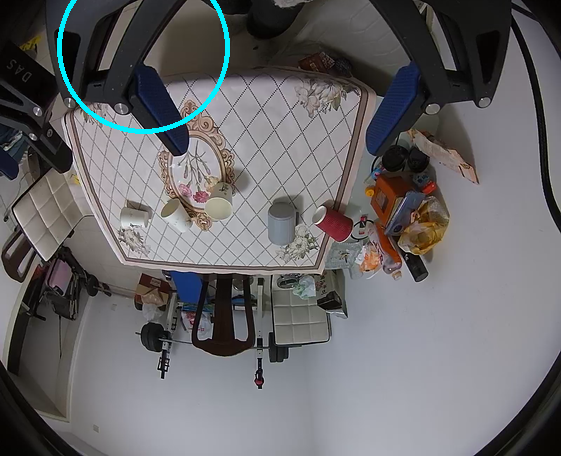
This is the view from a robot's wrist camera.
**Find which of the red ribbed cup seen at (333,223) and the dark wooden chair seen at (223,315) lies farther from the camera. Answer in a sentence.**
In terms of distance to the camera, between the red ribbed cup seen at (333,223) and the dark wooden chair seen at (223,315) the larger belongs to the dark wooden chair.

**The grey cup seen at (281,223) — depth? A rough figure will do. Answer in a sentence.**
Measured from the camera, the grey cup seen at (281,223) is 59 cm away.

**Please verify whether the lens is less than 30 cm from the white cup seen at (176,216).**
Nope.

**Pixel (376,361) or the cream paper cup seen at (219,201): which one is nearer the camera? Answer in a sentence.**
Between pixel (376,361) and the cream paper cup seen at (219,201), the one that comes first in depth is the cream paper cup seen at (219,201).

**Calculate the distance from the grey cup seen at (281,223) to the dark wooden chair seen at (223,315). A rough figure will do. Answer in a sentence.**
The actual distance between the grey cup seen at (281,223) and the dark wooden chair seen at (223,315) is close to 98 cm.

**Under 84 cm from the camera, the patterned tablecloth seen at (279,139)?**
Yep.

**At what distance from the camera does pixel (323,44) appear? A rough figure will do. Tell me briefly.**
In camera coordinates, pixel (323,44) has a depth of 54 cm.

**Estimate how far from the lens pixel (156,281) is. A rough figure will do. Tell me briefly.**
The range from the camera to pixel (156,281) is 205 cm.

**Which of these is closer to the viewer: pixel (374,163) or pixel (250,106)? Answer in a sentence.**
In the depth comparison of pixel (374,163) and pixel (250,106), the closer one is pixel (250,106).

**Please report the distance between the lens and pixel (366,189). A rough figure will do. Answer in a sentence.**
The distance between the camera and pixel (366,189) comes out to 62 cm.

